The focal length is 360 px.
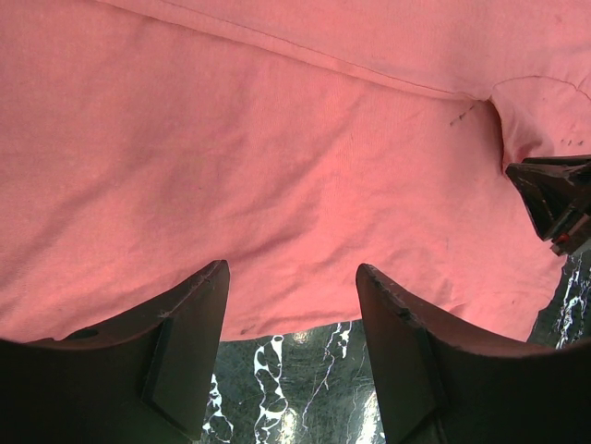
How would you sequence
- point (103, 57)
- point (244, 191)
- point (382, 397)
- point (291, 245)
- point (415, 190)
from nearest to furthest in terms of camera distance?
point (382, 397), point (103, 57), point (244, 191), point (291, 245), point (415, 190)

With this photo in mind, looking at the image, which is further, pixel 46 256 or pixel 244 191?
pixel 244 191

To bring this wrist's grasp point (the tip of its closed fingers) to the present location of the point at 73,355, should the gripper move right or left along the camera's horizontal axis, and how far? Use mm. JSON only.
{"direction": "left", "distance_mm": 28}

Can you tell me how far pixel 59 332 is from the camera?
0.676 ft

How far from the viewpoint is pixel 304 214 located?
0.27 metres

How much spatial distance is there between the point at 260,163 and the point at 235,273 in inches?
3.06

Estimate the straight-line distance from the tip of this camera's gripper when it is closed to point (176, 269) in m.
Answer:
0.11

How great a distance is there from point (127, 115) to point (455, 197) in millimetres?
289

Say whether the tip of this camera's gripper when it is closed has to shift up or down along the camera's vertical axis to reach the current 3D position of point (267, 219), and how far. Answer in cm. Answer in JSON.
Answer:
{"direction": "up", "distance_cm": 2.3}

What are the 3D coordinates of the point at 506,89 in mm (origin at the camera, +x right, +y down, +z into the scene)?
(202, -131, 343)

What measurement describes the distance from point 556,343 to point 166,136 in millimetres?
581

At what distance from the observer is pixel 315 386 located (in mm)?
312

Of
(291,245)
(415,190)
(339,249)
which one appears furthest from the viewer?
(415,190)

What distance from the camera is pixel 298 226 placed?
26.7 centimetres

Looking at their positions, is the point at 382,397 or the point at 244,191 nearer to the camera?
the point at 382,397

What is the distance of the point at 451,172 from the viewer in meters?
0.34

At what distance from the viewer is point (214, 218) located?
237 millimetres

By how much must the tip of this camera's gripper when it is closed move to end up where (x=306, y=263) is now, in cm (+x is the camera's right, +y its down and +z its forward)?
(0.9, 1.0, 12.8)

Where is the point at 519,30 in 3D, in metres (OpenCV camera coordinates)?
(0.212, -0.186, 0.339)

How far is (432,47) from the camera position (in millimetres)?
293

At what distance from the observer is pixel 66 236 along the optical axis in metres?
0.20

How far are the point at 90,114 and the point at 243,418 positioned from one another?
0.792ft

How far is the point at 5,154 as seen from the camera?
0.18 meters

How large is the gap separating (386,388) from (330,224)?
0.18m

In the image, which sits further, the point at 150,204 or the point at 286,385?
the point at 286,385

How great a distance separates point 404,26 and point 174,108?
0.618 feet

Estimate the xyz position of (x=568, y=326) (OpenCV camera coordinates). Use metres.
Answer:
(0.393, 0.147, 0.516)
